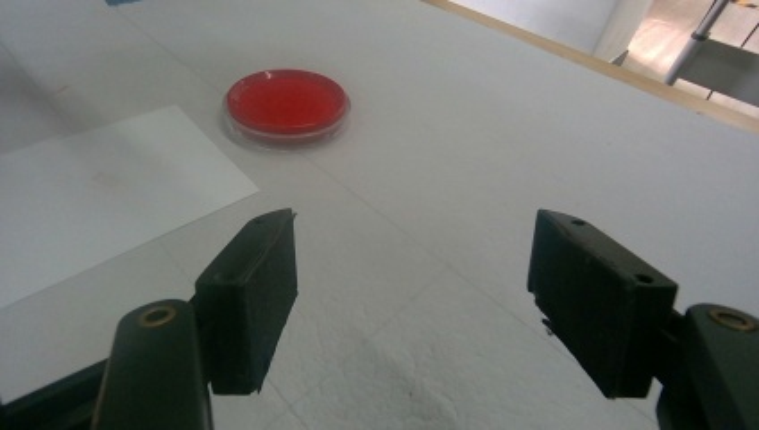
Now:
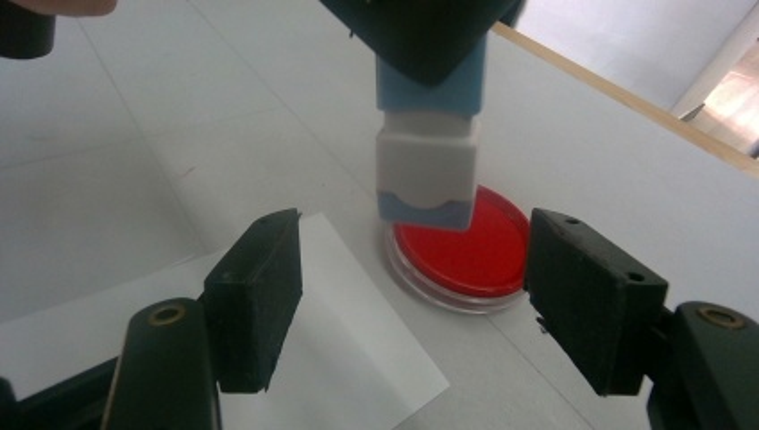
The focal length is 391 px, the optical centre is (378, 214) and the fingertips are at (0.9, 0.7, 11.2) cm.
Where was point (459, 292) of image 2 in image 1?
[282, 133]
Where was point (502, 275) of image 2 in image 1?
[322, 112]
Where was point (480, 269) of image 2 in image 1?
[302, 113]
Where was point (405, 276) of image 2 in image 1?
[239, 135]
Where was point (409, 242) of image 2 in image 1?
[239, 109]
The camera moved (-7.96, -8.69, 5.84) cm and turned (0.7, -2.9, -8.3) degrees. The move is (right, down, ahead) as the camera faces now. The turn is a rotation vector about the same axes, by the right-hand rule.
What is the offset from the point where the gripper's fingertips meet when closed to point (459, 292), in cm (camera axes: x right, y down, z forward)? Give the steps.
In image 1: (282, 133)
Lens distortion: small
With the camera's turn undone = (282, 133) rotated by (-0.7, 2.9, 8.3) degrees = (315, 127)
Disparity in y = 127 - 292 = -165 px
Pixels from centre = 127 - 214 = -87 px
Depth = (focal length × move down - pixels from centre × move ahead) / disparity = (391 × (-8.69) - (-87) × 5.84) / (-165) = (-3397.79 - (-508.08)) / (-165) = -2889.71 / (-165) = 17.5 cm
Right of the camera = (x - centre x) × depth / focal length = (459 - 378) × 17.5 / 391 = 3.6 cm
Down from the camera = (y - centre y) × depth / focal length = (292 - 214) × 17.5 / 391 = 3.5 cm
From the fingertips = (right, down, depth) - fingertips = (3.6, 3.5, 17.5) - (0.9, 0.7, 11.2) = (2.7, 2.8, 6.3) cm
Would the fingertips close on that exact spot? no
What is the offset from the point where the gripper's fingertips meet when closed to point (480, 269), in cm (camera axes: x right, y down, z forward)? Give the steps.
In image 1: (302, 113)
Lens distortion: small
With the camera's turn undone = (302, 113) rotated by (-0.7, 2.9, 8.3) degrees = (337, 110)
Disparity in y = 110 - 269 = -159 px
Pixels from centre = 110 - 214 = -104 px
Depth = (focal length × move down - pixels from centre × move ahead) / disparity = (391 × (-8.69) - (-104) × 5.84) / (-159) = (-3397.79 - (-607.36)) / (-159) = -2790.43 / (-159) = 17.5 cm
Right of the camera = (x - centre x) × depth / focal length = (480 - 378) × 17.5 / 391 = 4.6 cm
Down from the camera = (y - centre y) × depth / focal length = (269 - 214) × 17.5 / 391 = 2.5 cm
From the fingertips = (right, down, depth) - fingertips = (4.6, 2.5, 17.5) - (0.9, 0.7, 11.2) = (3.7, 1.8, 6.3) cm
Would the fingertips close on that exact spot? no
